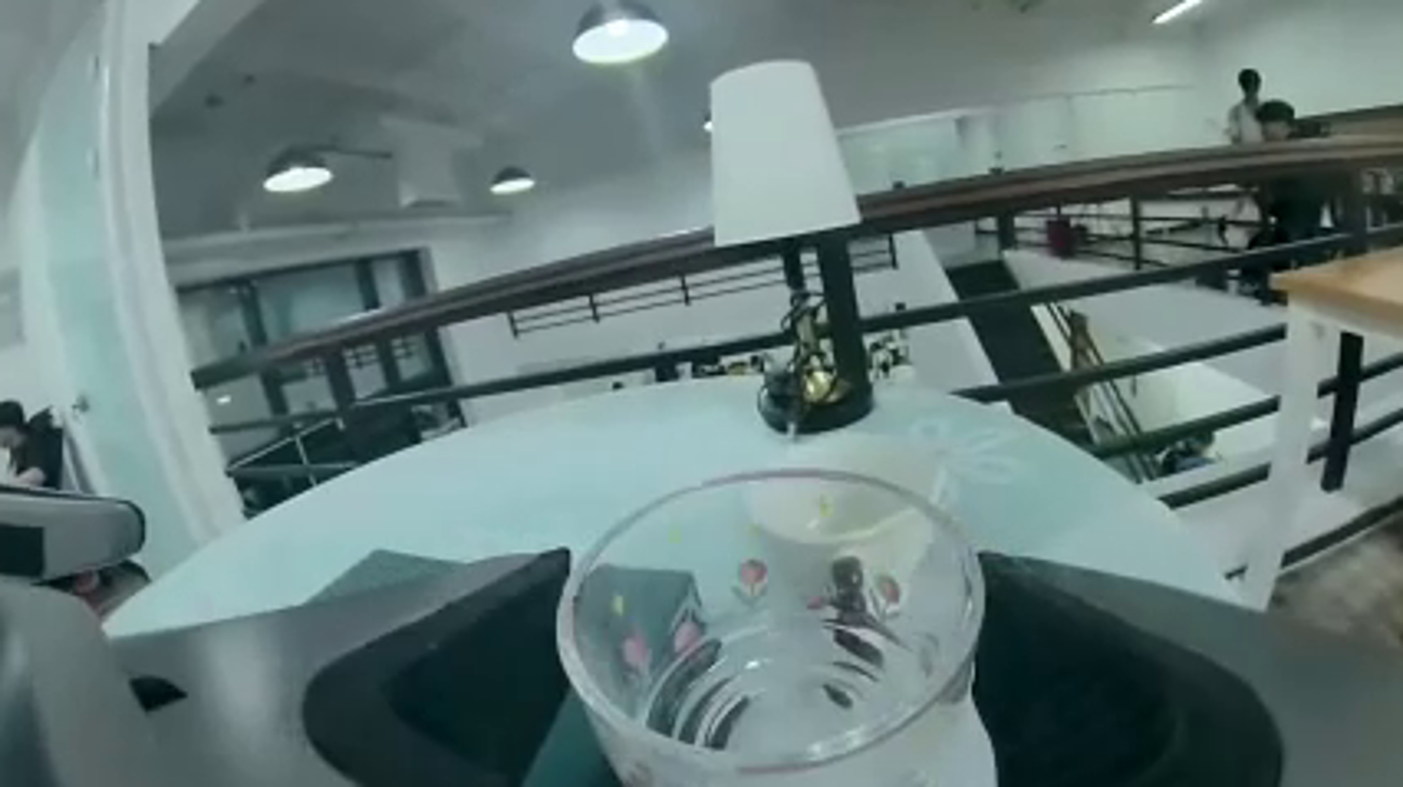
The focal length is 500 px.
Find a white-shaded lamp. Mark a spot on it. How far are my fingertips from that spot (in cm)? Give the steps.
Where the fingertips would meet: pixel (738, 556), depth ≈ 10.7 cm
White-shaded lamp: pixel (778, 176), depth ≈ 47.3 cm
Ahead = object depth - fingertip depth = 47.3 - 10.7 = 36.6 cm
Right of the fingertips ≈ 1.6 cm
Down from the fingertips ≈ -19.6 cm
Total distance = √(ahead² + right² + down²) = √(36.6² + 1.6² + (-19.6)²) = 41.5 cm
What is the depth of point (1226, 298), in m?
2.500
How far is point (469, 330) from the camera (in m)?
6.358
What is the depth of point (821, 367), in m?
0.547
